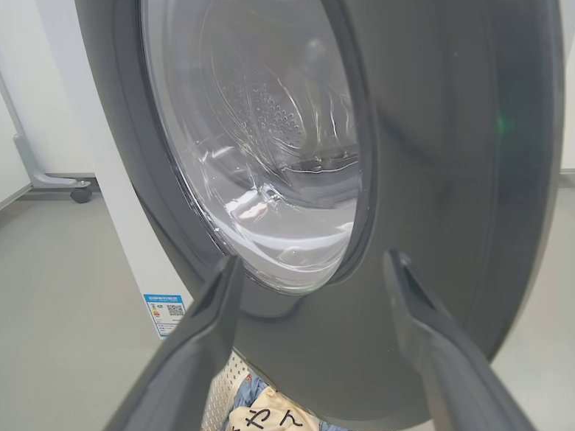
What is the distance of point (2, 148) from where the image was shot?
111.3cm

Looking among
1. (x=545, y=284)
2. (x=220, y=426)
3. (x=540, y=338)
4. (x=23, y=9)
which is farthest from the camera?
(x=23, y=9)

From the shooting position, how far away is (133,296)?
0.85 metres

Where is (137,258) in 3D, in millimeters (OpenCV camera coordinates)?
(-244, 70, 601)

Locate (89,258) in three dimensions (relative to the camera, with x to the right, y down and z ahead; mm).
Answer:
(-532, 118, 997)

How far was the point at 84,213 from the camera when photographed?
1.23m

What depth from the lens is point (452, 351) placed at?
2.84 inches

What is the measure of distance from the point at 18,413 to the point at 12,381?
0.272 ft

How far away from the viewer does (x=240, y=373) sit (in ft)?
1.91

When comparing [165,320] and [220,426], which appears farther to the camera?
[165,320]

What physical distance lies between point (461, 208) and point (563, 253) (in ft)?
3.32

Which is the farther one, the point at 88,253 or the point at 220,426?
the point at 88,253

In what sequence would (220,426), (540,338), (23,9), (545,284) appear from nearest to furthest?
(220,426), (540,338), (545,284), (23,9)

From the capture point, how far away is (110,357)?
2.316 feet

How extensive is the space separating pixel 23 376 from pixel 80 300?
0.669ft

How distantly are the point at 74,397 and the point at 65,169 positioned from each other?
840 mm

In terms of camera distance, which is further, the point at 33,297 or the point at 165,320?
the point at 33,297

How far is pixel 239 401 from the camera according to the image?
1.693ft

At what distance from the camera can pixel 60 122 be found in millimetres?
1141

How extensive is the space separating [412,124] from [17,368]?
0.87 meters

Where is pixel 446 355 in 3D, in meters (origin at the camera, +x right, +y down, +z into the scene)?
(0.033, 0.029, 0.072)

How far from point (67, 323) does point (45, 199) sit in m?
0.71

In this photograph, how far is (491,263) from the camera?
0.11 metres
